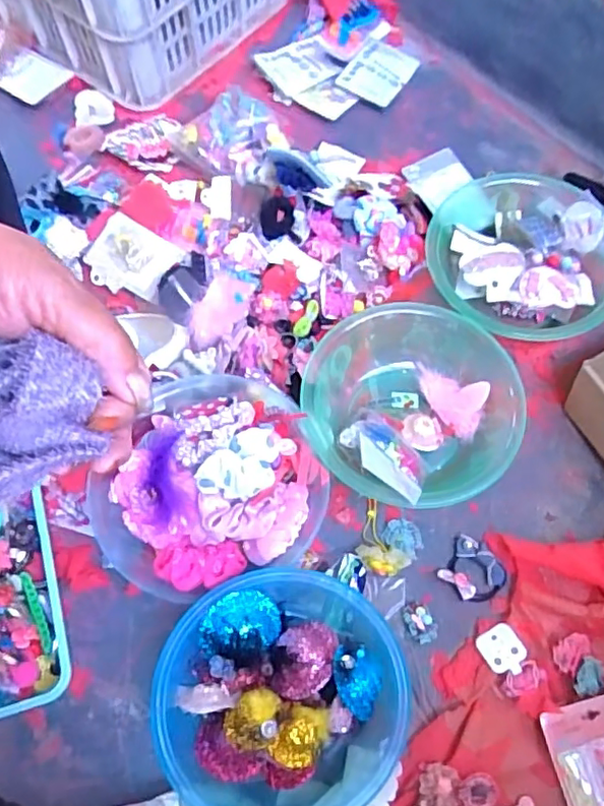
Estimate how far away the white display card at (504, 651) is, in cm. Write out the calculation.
Endpoints: (487, 630), (519, 673)
Real size ≈ 5.5 cm
Size in the image = √((519 - 487)² + (673 - 630)²) = 54 px
Focal length ≈ 600 px
Depth = focal length · real size / size in the image = 600 · 5.5 / 54 = 61.1 cm
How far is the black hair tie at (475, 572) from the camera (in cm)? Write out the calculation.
Endpoints: (453, 540), (503, 588)
Real size ≈ 7.5 cm
Size in the image = √((503 - 453)² + (588 - 540)²) = 69 px
Depth = focal length · real size / size in the image = 600 · 7.5 / 69 = 65.2 cm
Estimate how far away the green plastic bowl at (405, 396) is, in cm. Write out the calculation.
Endpoints: (299, 406), (526, 406)
Real size ≈ 25.4 cm
Size in the image = 526 - 299 = 227 px
Depth = focal length · real size / size in the image = 600 · 25.4 / 227 = 67.1 cm
